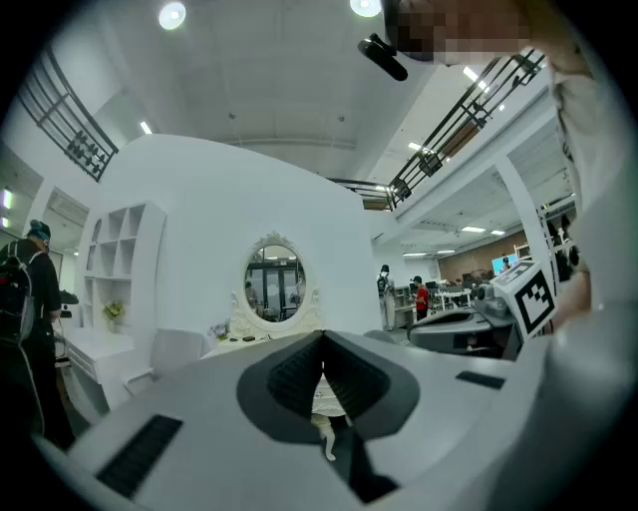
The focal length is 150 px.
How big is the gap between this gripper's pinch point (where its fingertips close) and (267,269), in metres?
1.034

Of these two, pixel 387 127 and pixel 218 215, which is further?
pixel 387 127

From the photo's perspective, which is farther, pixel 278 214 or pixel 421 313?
pixel 421 313

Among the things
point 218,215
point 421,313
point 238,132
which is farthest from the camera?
point 238,132

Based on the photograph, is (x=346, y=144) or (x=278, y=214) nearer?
(x=278, y=214)

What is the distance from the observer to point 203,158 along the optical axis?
122.6 cm

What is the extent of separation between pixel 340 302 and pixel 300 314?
304 millimetres

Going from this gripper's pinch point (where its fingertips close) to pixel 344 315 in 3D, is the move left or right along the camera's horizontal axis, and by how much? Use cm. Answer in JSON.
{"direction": "right", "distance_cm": 18.1}

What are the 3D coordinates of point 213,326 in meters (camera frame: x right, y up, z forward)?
(-0.700, -0.479, 0.830)

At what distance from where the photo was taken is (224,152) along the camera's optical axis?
4.207 ft

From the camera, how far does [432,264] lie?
4711 millimetres

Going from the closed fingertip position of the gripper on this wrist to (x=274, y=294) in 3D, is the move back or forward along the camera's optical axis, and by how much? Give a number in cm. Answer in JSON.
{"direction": "forward", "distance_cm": 92.7}

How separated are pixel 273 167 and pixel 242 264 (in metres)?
0.976

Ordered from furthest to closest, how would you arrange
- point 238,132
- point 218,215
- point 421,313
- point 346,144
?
point 346,144
point 238,132
point 421,313
point 218,215

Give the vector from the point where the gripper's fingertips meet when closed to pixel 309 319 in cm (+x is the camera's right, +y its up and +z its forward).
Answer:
(-7.1, -39.2, 87.6)

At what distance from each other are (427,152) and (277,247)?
3.317 metres

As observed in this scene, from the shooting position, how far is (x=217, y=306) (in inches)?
36.78

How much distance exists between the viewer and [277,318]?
993mm

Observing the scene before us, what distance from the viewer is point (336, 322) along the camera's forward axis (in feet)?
3.383

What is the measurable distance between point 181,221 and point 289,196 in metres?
0.995

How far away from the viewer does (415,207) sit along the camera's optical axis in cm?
273.9

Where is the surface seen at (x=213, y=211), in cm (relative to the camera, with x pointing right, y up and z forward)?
(-89.2, 37.7, 110.2)

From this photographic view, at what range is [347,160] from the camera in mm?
4595

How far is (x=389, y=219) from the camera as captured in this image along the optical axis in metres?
3.257

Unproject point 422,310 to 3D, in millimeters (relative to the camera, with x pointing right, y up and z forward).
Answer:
(2319, -1249, 2876)

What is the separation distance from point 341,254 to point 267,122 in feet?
14.856

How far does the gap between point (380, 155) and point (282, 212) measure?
4547 millimetres
